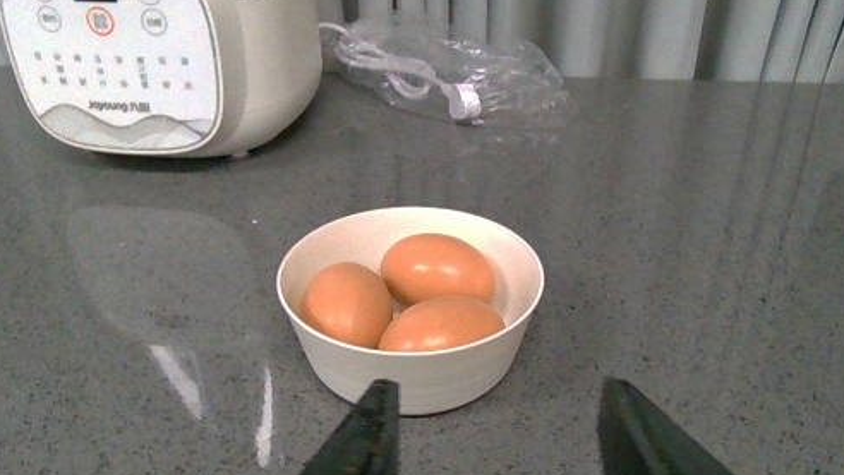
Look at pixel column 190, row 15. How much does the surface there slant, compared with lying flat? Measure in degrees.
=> 90 degrees
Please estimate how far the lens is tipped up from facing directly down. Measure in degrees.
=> 60 degrees
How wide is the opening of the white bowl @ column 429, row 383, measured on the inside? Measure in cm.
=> 11 centimeters
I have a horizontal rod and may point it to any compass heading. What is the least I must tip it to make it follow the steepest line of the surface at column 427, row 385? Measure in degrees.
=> 73 degrees
